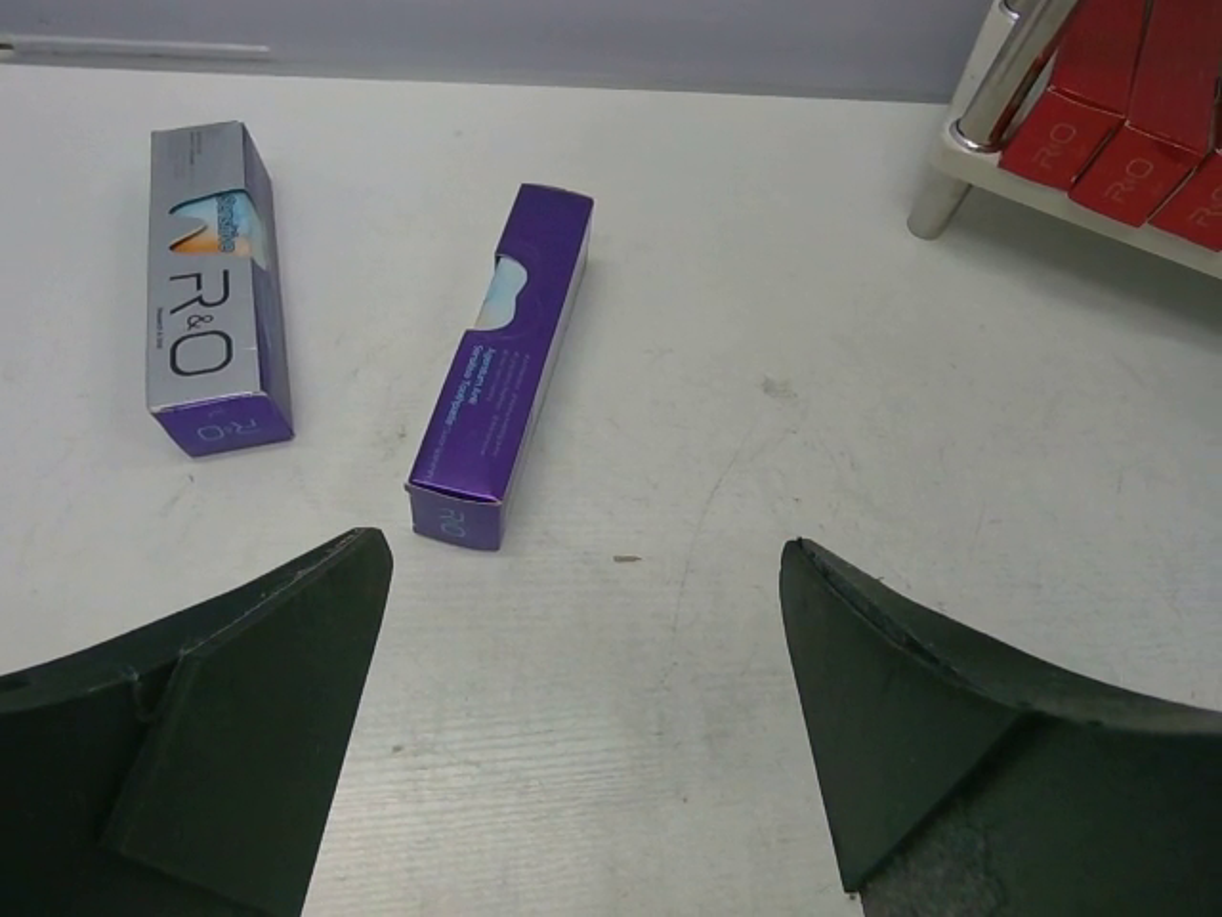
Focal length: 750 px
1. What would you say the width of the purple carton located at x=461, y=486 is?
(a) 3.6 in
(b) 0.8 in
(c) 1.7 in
(c) 1.7 in
